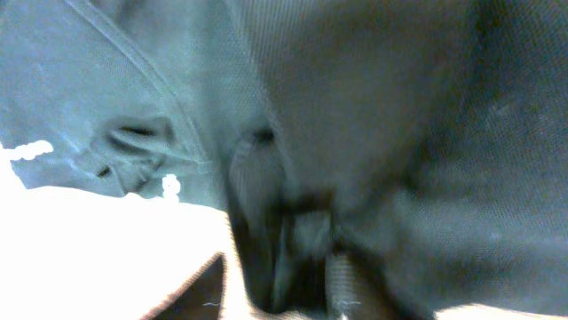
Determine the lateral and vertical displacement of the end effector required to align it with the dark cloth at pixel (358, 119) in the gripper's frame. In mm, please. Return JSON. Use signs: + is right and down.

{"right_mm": 32, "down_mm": -36}

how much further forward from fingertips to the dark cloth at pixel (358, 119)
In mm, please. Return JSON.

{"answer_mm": 46}

